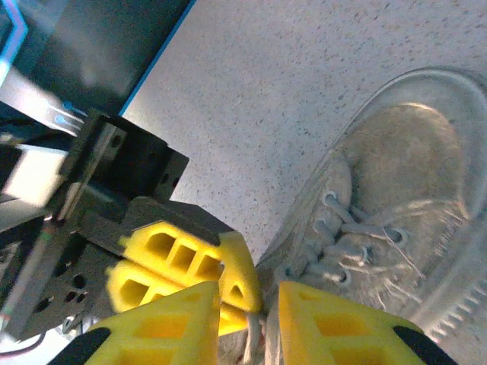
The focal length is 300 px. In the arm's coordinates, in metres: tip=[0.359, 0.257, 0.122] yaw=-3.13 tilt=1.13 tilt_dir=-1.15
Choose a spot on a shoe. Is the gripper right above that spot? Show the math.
Shoe: at (384, 232)
Going straight down, the gripper lands at: (378, 319)
Offset right in the image ≈ 0.028 m
Offset up in the image ≈ 0.031 m
Image right, in the arm's axes = (cos(yaw), sin(yaw)) = (cos(-3.13), sin(-3.13)) = (-1.000, -0.012)
Image up, in the arm's axes = (-sin(yaw), cos(yaw)) = (0.012, -1.000)
Move = offset right × image right + offset up × image up = 0.028 × (-1.000, -0.012) + 0.031 × (0.012, -1.000) = (-0.028, -0.031) m
Target = tip + move = (0.359, 0.257) + (-0.028, -0.031) = (0.331, 0.226) m
Length of the move = √((-0.028)² + (-0.031)²) = 0.042 m
Lined up (within 0.02 m)? 0.042 ≥ 0.02, so no
